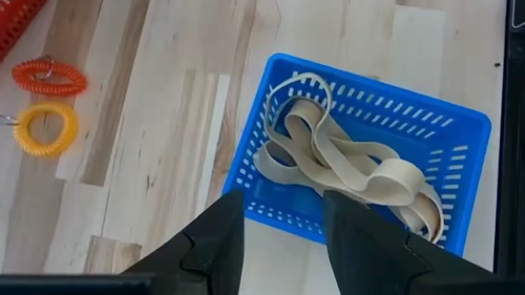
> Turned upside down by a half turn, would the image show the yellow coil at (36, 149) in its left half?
no
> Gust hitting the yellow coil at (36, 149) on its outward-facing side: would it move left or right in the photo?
right
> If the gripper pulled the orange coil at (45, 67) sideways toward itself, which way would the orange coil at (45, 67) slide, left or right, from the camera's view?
right
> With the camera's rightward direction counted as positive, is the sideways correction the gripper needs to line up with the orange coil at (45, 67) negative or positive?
negative
